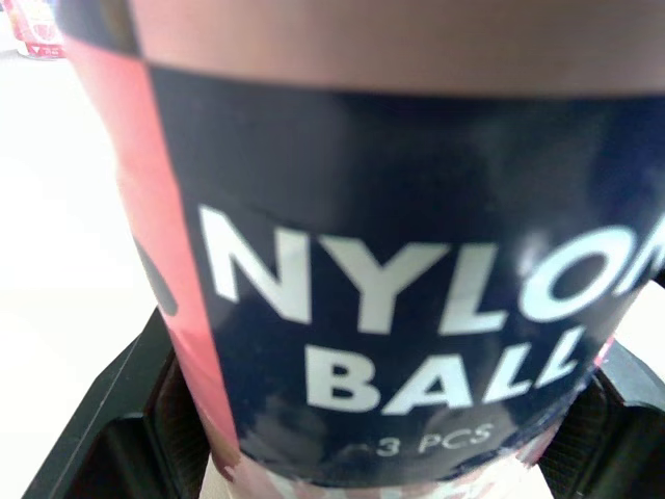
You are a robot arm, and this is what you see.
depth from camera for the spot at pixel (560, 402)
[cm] 5.5 cm.
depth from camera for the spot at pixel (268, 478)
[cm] 6.0 cm.
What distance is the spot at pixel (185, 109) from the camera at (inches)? 1.5 in.
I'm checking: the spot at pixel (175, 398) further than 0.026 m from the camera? Yes.
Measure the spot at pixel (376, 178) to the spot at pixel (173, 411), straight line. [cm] 4.8 cm.
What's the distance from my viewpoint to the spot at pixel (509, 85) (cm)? 3.5 cm.
